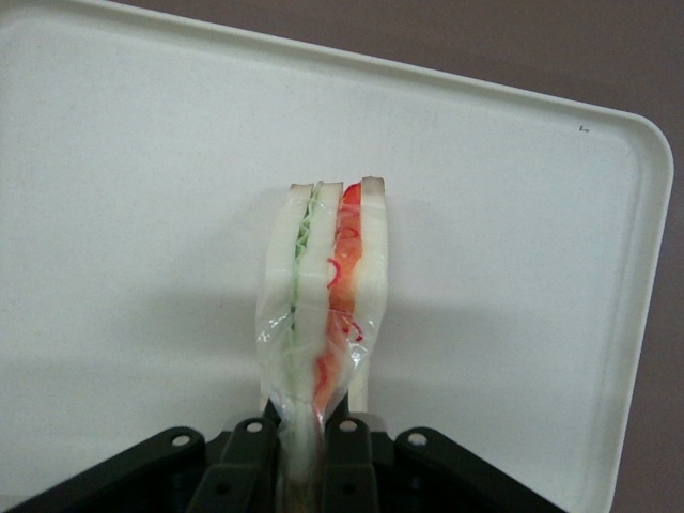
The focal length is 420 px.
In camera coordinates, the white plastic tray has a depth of 20.9 centimeters.
